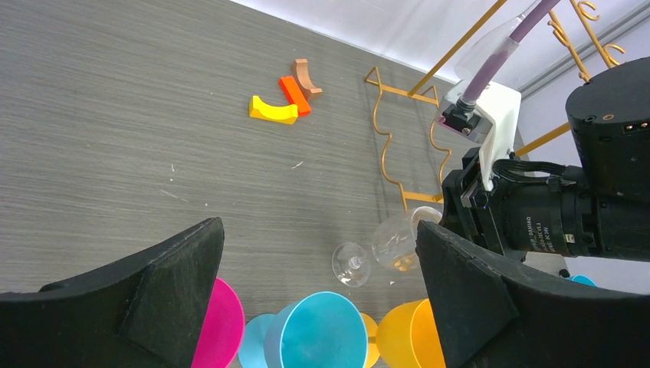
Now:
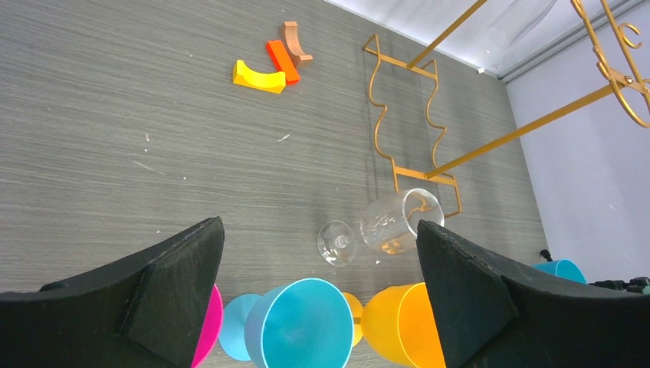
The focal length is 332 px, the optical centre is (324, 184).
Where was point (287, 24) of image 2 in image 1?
[298, 61]
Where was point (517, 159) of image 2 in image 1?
hidden
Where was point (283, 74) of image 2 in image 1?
[295, 107]
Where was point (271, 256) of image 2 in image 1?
[288, 277]
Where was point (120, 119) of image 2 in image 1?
[149, 152]
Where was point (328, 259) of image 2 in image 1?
[343, 280]
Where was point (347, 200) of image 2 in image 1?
[359, 222]
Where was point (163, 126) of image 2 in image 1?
[187, 158]
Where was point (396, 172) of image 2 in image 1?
[405, 197]
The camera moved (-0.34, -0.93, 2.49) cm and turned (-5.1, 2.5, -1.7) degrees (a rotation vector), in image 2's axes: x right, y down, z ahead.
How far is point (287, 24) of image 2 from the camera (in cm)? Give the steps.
Same point in image 1: (298, 61)
Lens distortion: small
Corrected for the turn = (298, 61) rotated by (5.1, -2.5, 1.7) degrees = (286, 25)
Parallax in x = 286 - 287 = -1 px, too small to triangulate
Depth by eye ≈ 55.7 cm
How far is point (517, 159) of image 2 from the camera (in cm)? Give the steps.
Same point in image 1: hidden, so can't triangulate
Depth by eye ≈ 84.1 cm
